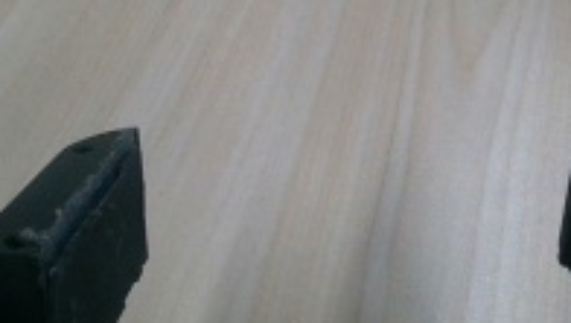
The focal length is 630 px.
checking depth order, point (403, 240) or point (316, 4) nearer the camera? point (403, 240)
From where this photo was taken, how far away is point (150, 158), in m? ~0.149 m
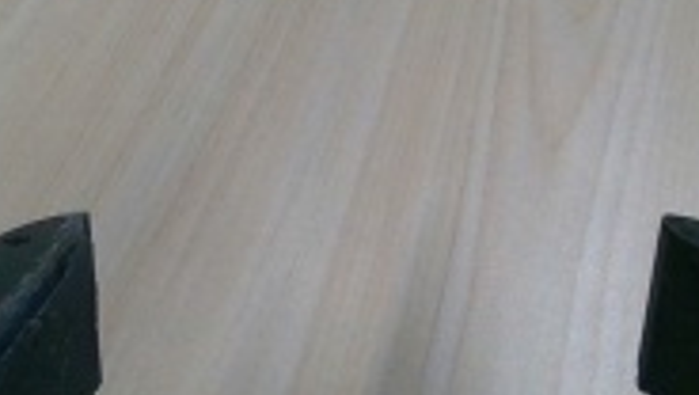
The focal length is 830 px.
checking depth order, point (5, 282) or point (636, 282) nearer the camera? point (5, 282)
From where this photo was taken, how far away is point (514, 377), in m? ~0.149 m
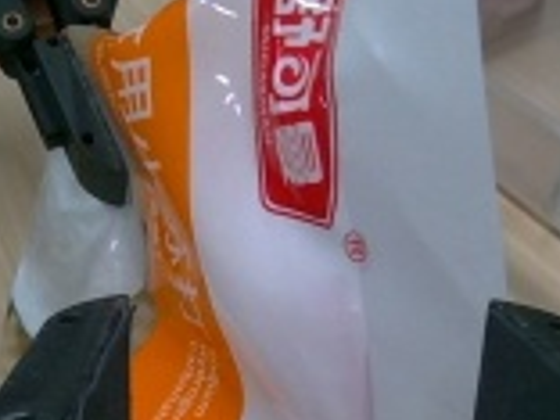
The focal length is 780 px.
checking depth order, point (515, 26) or point (66, 332) nearer the camera? point (66, 332)
From where this photo was taken, how far away is point (543, 41), in m? ~0.370 m
